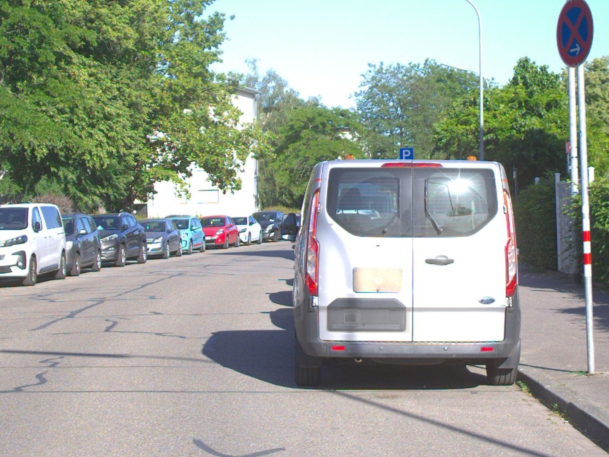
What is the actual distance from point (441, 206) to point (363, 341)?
4.17 ft

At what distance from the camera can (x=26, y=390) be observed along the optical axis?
1288 cm

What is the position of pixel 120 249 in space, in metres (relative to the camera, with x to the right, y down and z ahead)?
(-5.49, 0.63, 43.69)

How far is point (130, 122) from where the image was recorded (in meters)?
72.7

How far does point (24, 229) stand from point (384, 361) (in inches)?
854

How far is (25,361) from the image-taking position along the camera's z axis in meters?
15.0

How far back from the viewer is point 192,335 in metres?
18.1

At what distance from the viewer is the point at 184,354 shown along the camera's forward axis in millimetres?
15684

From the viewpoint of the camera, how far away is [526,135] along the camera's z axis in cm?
5017

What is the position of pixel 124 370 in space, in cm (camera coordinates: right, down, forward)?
(-176, 138, 1433)

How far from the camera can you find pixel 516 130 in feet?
165

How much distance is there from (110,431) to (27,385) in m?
2.95

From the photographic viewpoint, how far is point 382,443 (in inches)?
384

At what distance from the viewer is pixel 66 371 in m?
14.2

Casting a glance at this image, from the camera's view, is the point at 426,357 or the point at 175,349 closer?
the point at 426,357

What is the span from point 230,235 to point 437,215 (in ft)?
169

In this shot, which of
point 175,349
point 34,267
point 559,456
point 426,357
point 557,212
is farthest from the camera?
point 34,267

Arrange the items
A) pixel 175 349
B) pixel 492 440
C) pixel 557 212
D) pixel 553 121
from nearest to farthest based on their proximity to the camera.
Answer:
pixel 492 440 < pixel 175 349 < pixel 557 212 < pixel 553 121

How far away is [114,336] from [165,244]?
3335 centimetres

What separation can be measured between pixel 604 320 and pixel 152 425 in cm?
861

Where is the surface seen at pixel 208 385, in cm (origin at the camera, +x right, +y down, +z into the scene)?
(-86, 139, 1312)

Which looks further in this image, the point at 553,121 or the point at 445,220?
the point at 553,121
